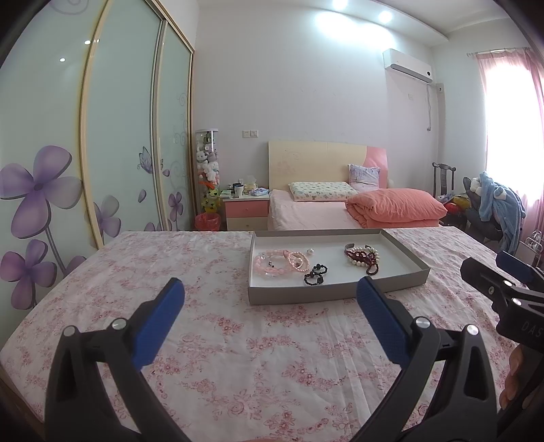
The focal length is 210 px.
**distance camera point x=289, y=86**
2019 millimetres.

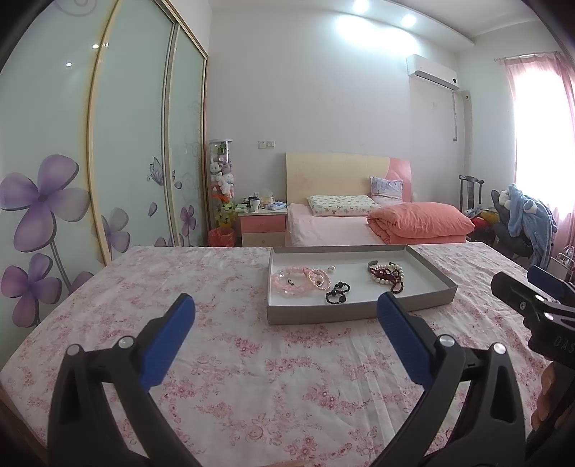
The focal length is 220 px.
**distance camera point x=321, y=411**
162 millimetres.

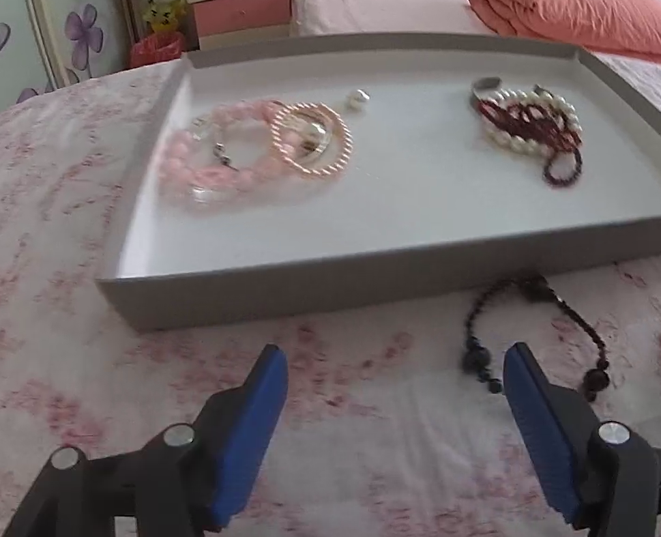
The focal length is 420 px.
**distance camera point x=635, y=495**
49 millimetres.

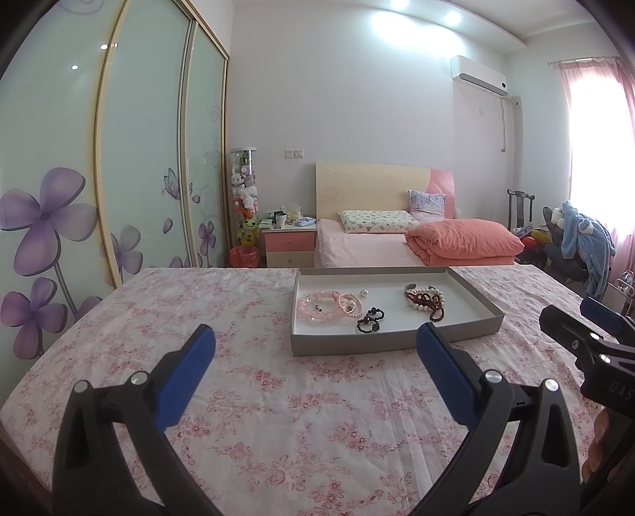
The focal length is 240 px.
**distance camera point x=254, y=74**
1855 millimetres.

